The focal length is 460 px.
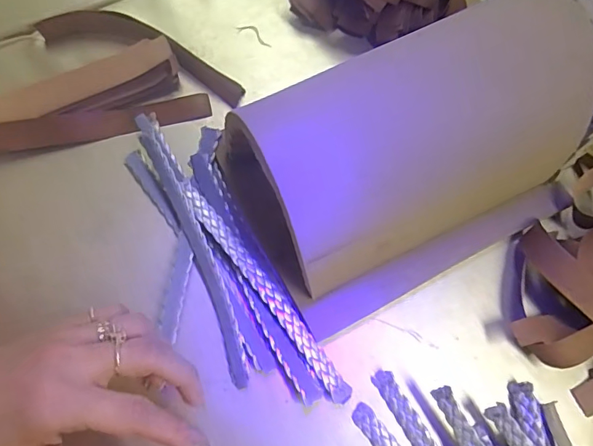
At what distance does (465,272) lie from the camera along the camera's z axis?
0.316 meters

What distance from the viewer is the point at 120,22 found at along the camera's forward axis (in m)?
0.339

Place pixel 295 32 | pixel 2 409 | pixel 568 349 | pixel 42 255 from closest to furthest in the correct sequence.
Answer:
1. pixel 2 409
2. pixel 568 349
3. pixel 42 255
4. pixel 295 32

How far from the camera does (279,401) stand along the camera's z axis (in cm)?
29.2

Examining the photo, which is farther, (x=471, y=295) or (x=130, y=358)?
(x=471, y=295)

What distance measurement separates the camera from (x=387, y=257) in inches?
11.55

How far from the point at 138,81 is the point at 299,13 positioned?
130mm

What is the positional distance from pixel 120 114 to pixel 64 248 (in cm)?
10.2

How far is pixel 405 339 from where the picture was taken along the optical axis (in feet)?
1.003

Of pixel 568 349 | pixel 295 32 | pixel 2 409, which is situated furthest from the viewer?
pixel 295 32

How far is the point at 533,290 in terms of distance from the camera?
32.0 cm

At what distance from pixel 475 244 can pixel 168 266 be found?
0.205 metres

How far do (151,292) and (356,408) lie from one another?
15.0 centimetres

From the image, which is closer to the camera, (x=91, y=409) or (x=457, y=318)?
(x=91, y=409)

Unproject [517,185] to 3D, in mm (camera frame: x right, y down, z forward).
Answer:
(147, -25, 309)

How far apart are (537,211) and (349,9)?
197mm

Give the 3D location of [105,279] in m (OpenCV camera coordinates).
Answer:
(-0.126, 0.037, 0.307)

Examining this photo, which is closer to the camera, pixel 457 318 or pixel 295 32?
pixel 457 318

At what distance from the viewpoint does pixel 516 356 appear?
0.307 m

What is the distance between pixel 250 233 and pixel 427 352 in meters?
0.141

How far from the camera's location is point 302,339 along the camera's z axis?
0.291 metres

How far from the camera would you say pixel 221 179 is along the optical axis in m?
0.324

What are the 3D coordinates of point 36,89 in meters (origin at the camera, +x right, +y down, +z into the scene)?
(-0.182, -0.094, 0.324)
